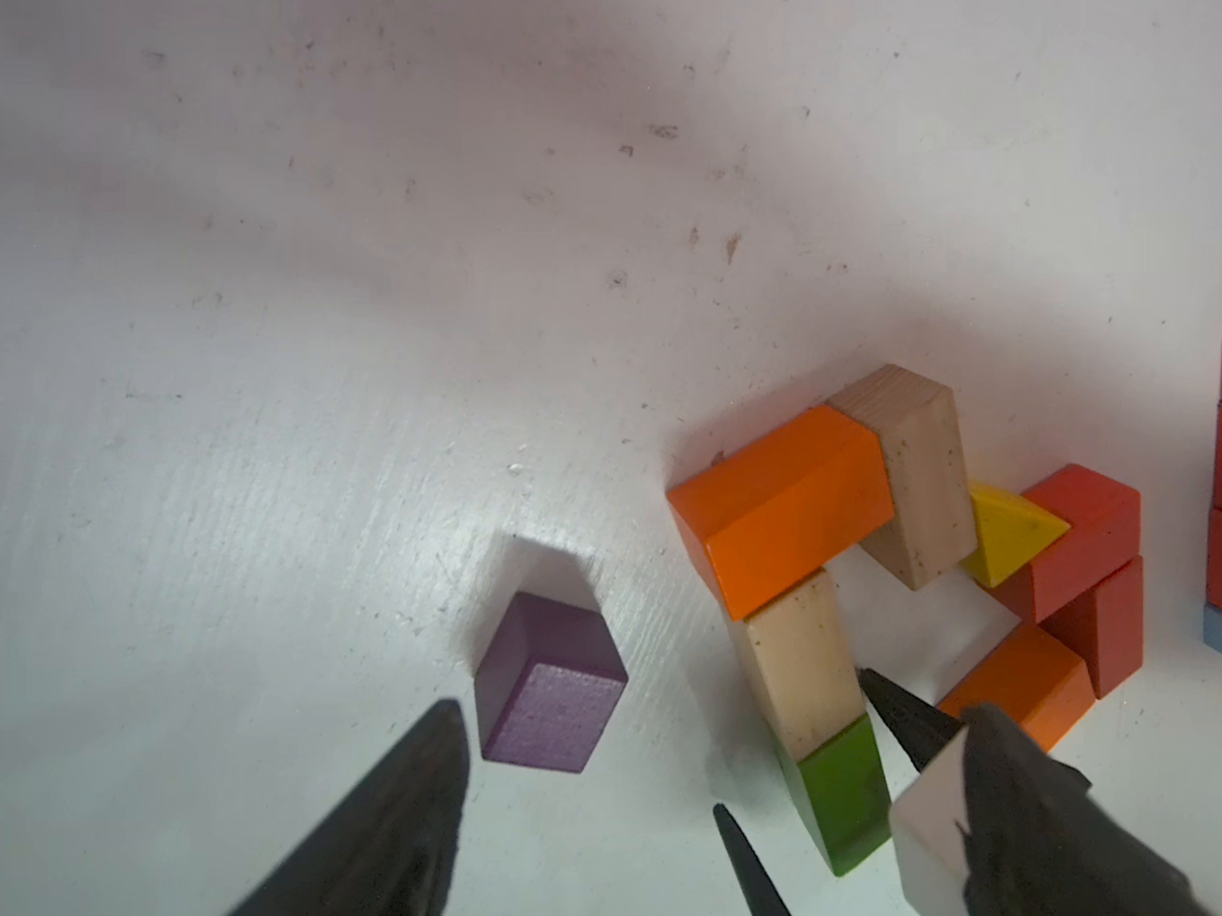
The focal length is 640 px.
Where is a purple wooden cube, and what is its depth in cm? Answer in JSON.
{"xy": [554, 674], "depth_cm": 16.1}
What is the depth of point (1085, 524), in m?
0.24
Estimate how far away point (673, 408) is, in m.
0.19
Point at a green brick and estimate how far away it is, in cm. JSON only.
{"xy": [839, 780], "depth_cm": 21.8}
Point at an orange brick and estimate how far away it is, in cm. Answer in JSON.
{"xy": [794, 495], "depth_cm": 17.8}
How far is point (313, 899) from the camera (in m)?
0.06
